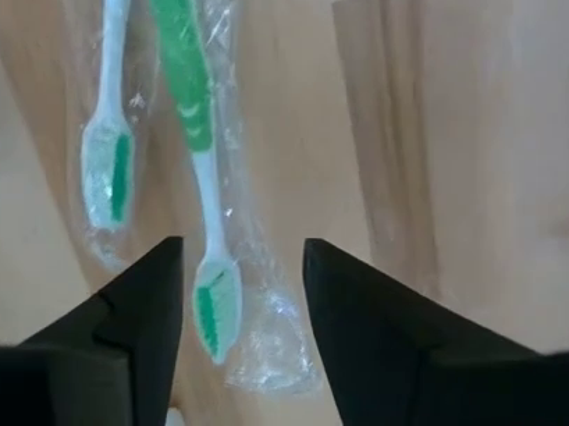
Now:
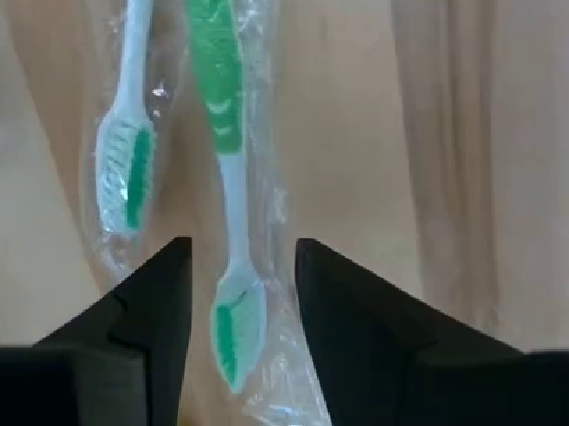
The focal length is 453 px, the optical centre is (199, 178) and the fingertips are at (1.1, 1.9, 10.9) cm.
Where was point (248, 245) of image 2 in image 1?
[222, 230]
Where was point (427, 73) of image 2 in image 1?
[368, 77]
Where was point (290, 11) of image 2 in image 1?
[248, 27]
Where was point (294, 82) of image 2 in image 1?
[255, 87]
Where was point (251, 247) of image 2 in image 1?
[225, 232]
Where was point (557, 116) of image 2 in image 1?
[480, 112]
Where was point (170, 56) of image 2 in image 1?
[143, 67]
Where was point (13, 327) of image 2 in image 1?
[9, 320]
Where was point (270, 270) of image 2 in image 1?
[245, 252]
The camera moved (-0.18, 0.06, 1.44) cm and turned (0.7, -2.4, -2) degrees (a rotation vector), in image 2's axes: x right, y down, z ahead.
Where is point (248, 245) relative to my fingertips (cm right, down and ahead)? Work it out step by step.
Match in image 1: (222, 230)
Lens distortion: small
Corrected for the turn = (222, 230) rotated by (-0.7, 2.4, 2) degrees = (239, 237)
Shift in x = 239 - 248 = -9 px, too small to triangulate
Estimated depth ≈ 12.3 cm
Right of the camera = (x - centre x) × depth / focal length = (248 - 199) × 12.3 / 453 = 1.3 cm
Down from the camera = (y - centre y) × depth / focal length = (245 - 178) × 12.3 / 453 = 1.8 cm
Offset = (right, down, depth) - fingertips = (1.3, 1.8, 12.3) - (1.1, 1.9, 10.9) = (0.2, -0.1, 1.4) cm
Between the fingers? maybe
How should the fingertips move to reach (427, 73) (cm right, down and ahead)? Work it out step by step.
Match in image 1: (368, 77)
Lens distortion: small
Corrected for the turn = (368, 77) rotated by (-0.7, 2.4, 2) degrees = (393, 88)
Shift in x = 393 - 427 = -34 px
Pixels from centre = 393 - 199 = 194 px
Depth = (focal length × move right - pixels from centre × move ahead) / shift = (453 × (-0.18) - 194 × 1.44) / (-34) = (-81.54 - 279.36) / (-34) = -360.9 / (-34) = 10.6 cm
Right of the camera = (x - centre x) × depth / focal length = (427 - 199) × 10.6 / 453 = 5.3 cm
Down from the camera = (y - centre y) × depth / focal length = (73 - 178) × 10.6 / 453 = -2.5 cm
Offset = (right, down, depth) - fingertips = (5.3, -2.5, 10.6) - (1.1, 1.9, 10.9) = (4.2, -4.4, -0.3) cm
Between the fingers? no
